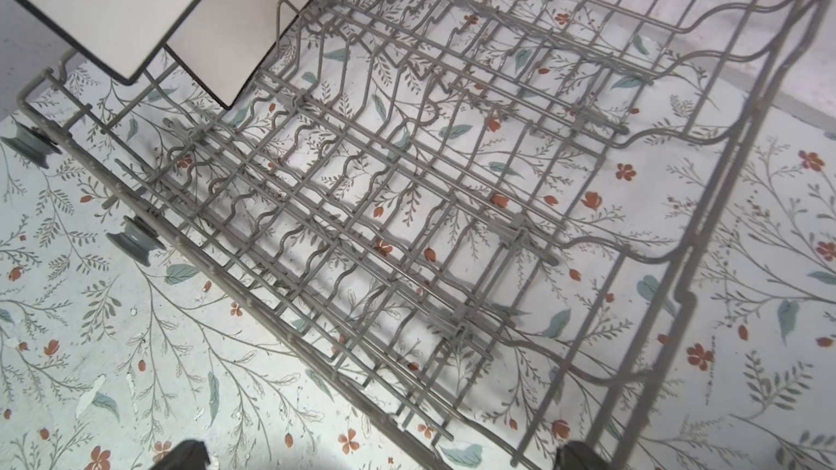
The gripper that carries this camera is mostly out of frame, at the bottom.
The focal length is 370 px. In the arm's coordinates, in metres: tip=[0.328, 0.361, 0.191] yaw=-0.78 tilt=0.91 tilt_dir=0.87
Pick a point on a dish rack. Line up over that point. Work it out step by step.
Dish rack: at (382, 200)
Where the gripper would land: (404, 445)
Error right in the image ~ -0.014 m
Error up in the image ~ 0.178 m
Image right, in the arm's axes = (cos(yaw), sin(yaw)) = (cos(-0.78), sin(-0.78)) = (0.711, -0.703)
Image up, in the arm's axes = (-sin(yaw), cos(yaw)) = (0.703, 0.711)
Move = error right * image right + error up * image up = -0.014 * (0.711, -0.703) + 0.178 * (0.703, 0.711) = (0.115, 0.136) m
Target = tip + move = (0.328, 0.361) + (0.115, 0.136) = (0.443, 0.497) m
Distance to move = sqrt(0.115**2 + 0.136**2) = 0.178 m
Lined up before the move (within 0.02 m)? 0.178 >= 0.02, so no
